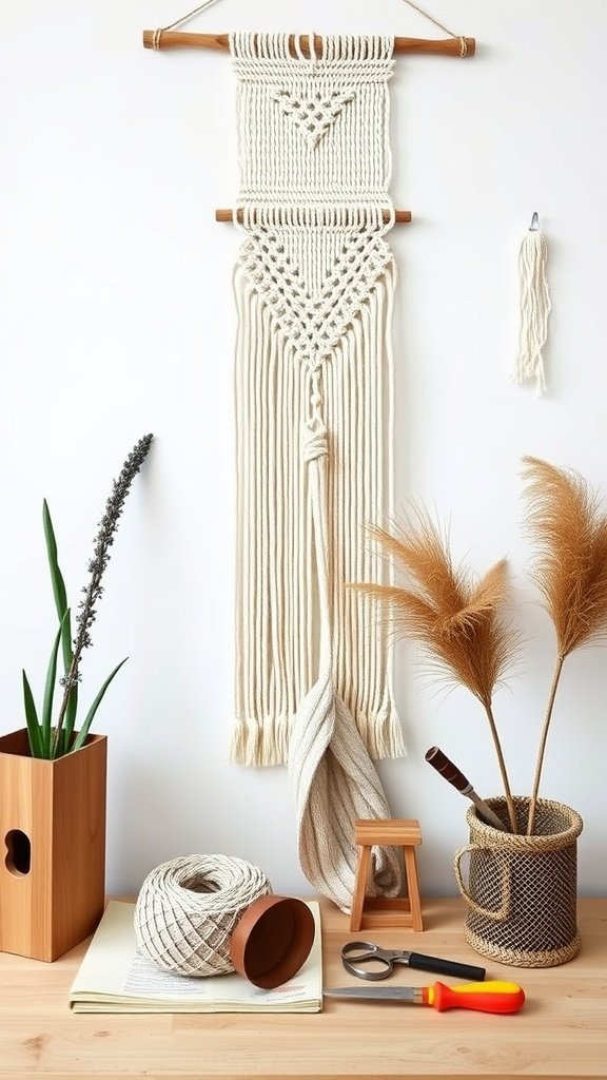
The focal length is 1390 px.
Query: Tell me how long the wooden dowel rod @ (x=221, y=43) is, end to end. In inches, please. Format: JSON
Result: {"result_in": 14.7}
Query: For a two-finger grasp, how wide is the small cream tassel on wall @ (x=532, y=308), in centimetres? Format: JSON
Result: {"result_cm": 3.5}
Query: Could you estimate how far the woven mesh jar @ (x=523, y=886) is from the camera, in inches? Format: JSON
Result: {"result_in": 56.6}
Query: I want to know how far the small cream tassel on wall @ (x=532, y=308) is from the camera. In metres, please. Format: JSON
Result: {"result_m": 1.590}
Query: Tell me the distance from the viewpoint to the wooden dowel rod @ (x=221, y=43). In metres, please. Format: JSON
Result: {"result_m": 1.567}
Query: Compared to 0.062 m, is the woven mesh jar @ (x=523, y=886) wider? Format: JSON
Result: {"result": true}
